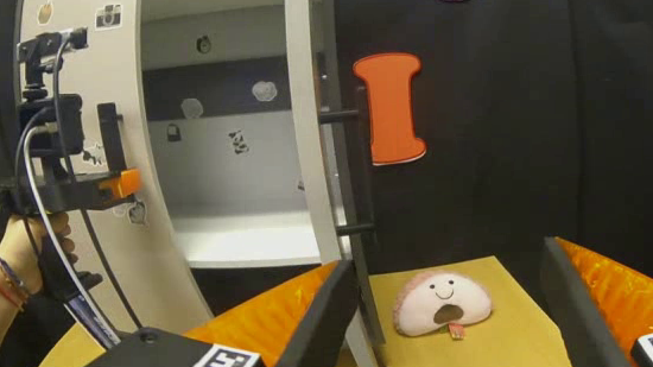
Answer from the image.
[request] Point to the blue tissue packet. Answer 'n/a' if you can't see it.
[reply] n/a
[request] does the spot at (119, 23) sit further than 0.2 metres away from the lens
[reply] yes
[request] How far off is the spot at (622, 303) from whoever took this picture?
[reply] Its depth is about 0.084 metres.
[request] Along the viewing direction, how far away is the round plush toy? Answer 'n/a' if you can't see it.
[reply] 0.737 metres from the camera.
